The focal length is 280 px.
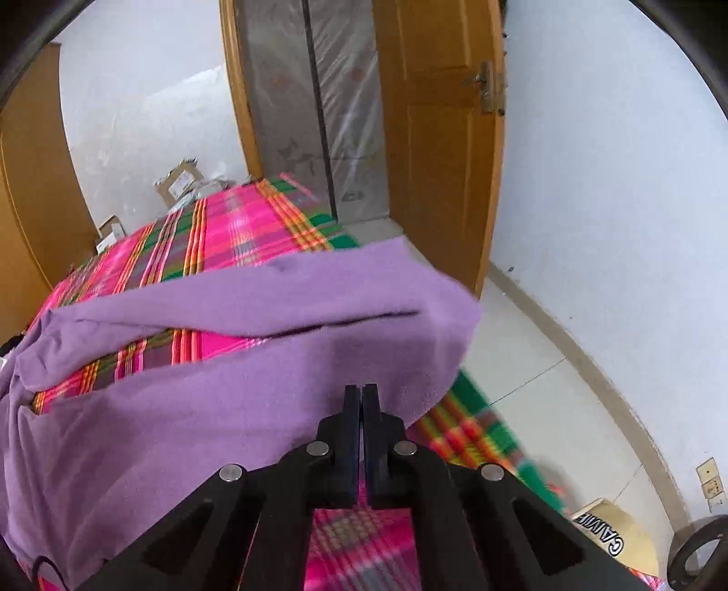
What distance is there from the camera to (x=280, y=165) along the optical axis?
4.754 ft

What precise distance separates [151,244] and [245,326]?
40.4cm

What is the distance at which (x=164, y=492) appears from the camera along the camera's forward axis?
95 mm

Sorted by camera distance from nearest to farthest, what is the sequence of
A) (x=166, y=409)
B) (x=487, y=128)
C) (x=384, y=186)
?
(x=166, y=409), (x=487, y=128), (x=384, y=186)

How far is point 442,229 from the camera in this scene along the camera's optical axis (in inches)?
48.18

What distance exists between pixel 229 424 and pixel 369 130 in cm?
184.4

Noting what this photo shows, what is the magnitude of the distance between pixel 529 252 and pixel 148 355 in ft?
4.148

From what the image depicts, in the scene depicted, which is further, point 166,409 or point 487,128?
point 487,128

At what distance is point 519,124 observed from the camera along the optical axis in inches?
30.07

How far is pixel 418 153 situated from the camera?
1186 mm

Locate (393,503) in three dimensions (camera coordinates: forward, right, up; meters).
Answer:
(0.063, 0.009, -0.049)

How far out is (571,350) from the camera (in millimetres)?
885

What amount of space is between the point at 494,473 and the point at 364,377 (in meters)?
0.084

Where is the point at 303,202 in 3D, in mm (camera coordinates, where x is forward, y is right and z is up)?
(400, -89, 180)

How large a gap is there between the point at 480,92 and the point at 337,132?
105.6 centimetres

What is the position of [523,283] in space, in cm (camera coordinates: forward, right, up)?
(110.5, 73.6, 16.0)

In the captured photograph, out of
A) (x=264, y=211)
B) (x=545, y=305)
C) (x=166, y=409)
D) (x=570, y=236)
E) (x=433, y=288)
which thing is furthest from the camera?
(x=545, y=305)

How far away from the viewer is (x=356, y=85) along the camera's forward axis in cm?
124.3

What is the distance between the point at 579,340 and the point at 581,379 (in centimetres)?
15.8

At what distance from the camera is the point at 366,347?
5.78 inches

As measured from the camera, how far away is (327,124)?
1.372 m

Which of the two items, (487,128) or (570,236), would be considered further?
(570,236)

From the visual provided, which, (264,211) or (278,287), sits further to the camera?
(264,211)
